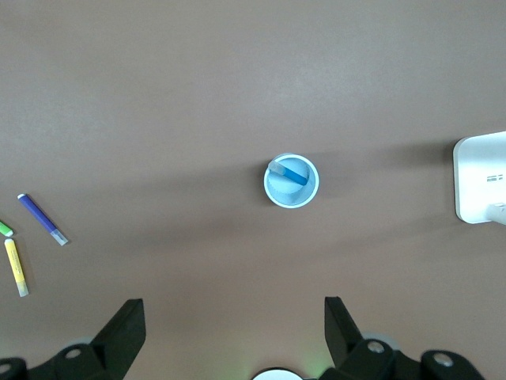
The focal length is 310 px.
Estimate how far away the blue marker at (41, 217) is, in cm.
62.0
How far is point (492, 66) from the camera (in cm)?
54.3
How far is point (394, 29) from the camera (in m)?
0.54
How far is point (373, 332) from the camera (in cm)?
67.1
